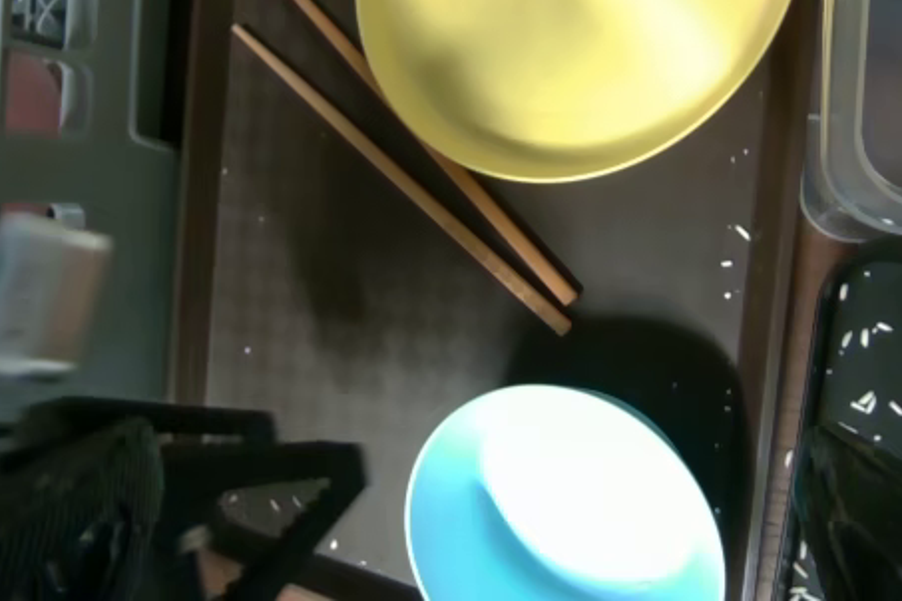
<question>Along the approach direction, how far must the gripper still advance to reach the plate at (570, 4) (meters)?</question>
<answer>Approx. 0.222m.</answer>
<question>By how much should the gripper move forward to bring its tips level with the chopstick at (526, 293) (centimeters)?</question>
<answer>17.4cm in the pointing direction.</answer>
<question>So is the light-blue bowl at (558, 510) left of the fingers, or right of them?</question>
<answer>Going by the photo, right.</answer>
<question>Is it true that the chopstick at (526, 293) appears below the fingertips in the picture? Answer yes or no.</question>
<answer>No.</answer>
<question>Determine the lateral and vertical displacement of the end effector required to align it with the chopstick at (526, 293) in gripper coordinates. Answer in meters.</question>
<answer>The gripper should go 0.023m to the right and 0.067m down.</answer>
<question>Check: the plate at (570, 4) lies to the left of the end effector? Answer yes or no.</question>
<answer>No</answer>
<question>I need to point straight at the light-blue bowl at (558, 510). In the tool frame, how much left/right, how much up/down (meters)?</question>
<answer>Shift 0.037m to the right and 0.151m down.</answer>
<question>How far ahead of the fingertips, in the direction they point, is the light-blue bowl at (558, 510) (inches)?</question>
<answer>About 5.2in along the axis.</answer>
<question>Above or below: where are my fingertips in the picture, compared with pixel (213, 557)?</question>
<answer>The fingertips appear above pixel (213, 557) in the picture.</answer>
